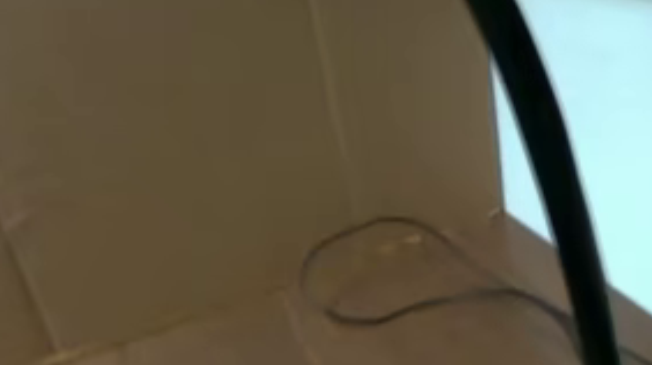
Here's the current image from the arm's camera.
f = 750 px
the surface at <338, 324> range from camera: 91cm
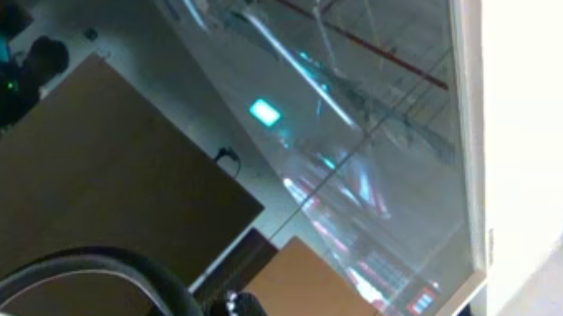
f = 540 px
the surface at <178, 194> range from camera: 115cm
